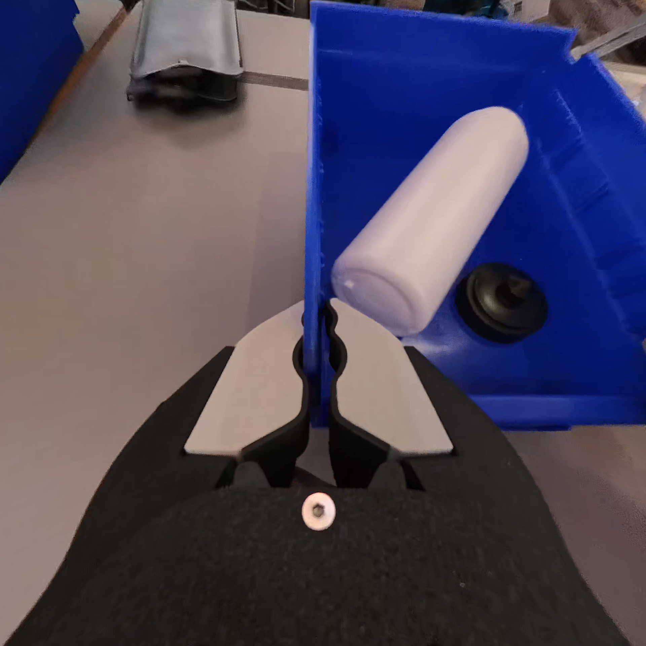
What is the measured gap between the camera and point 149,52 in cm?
27.9

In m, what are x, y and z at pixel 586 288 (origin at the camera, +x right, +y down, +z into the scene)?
(0.188, -0.025, 0.193)

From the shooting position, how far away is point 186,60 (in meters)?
0.27

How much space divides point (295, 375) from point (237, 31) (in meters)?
0.45

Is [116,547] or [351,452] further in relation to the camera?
[351,452]

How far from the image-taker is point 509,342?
8.15 inches

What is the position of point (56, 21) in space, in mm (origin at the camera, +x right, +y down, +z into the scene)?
(-296, -335, 300)

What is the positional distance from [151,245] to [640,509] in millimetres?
398

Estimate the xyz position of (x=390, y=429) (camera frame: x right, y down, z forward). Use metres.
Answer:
(0.017, 0.026, 0.067)

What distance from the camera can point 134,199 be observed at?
244 millimetres

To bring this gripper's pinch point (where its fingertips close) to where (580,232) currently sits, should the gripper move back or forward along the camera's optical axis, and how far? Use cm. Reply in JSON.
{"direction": "forward", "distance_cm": 5.7}

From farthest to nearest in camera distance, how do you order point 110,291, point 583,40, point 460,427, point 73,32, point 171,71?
point 583,40 → point 73,32 → point 171,71 → point 110,291 → point 460,427

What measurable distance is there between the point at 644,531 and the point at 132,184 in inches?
18.31

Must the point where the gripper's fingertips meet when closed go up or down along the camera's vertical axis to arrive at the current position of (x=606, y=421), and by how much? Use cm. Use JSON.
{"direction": "down", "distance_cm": 6.4}

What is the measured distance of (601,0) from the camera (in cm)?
228.6

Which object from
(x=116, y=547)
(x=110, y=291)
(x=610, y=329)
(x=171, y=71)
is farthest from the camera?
(x=171, y=71)

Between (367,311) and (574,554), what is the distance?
7.53 inches

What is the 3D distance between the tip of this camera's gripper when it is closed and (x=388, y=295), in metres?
0.04

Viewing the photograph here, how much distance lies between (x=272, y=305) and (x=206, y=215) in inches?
4.26

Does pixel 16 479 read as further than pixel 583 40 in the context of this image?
No

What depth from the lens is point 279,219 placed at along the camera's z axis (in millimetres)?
247

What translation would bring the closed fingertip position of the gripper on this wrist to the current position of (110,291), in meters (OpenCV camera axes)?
(-0.160, -0.014, 0.063)

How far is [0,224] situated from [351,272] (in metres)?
0.29

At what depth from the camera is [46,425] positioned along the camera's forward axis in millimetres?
169

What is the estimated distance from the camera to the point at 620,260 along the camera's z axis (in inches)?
6.87

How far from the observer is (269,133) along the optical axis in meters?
0.29

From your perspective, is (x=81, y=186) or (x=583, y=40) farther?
(x=583, y=40)
